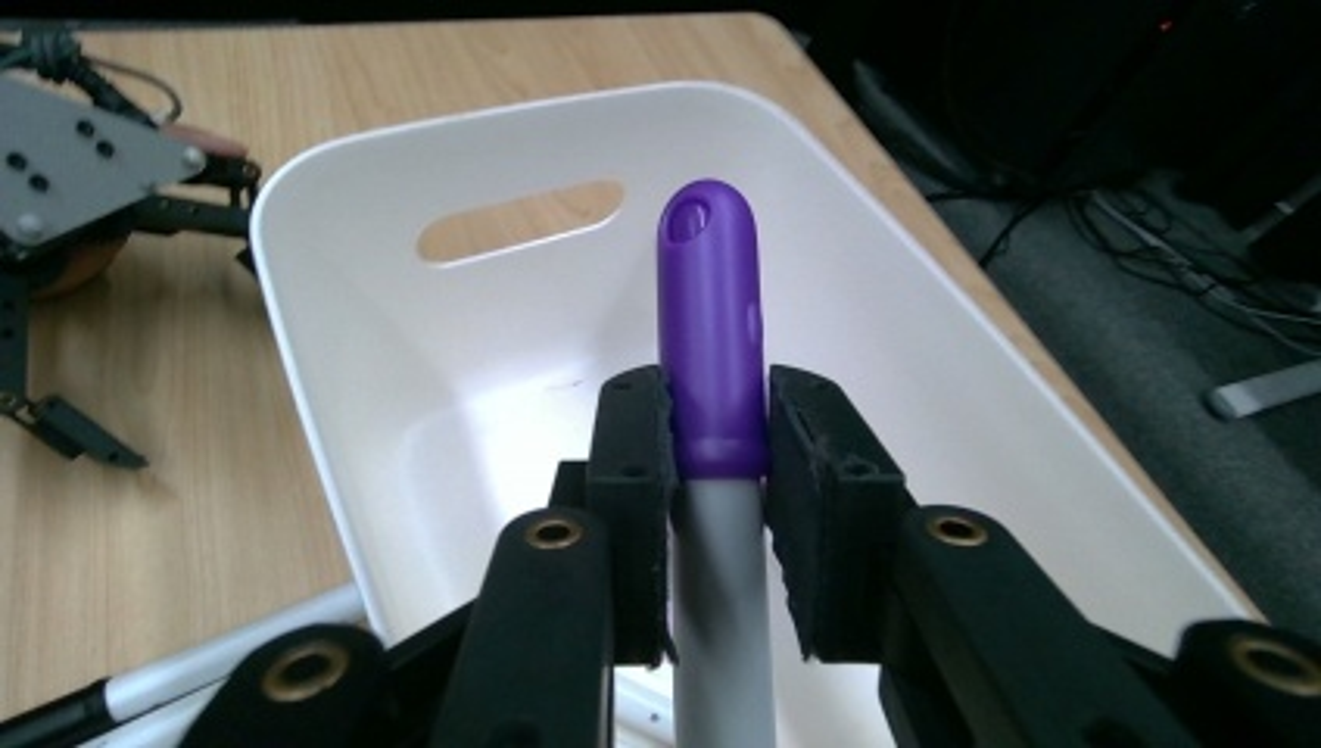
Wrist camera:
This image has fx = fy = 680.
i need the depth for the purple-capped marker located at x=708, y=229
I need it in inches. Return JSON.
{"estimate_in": 5}

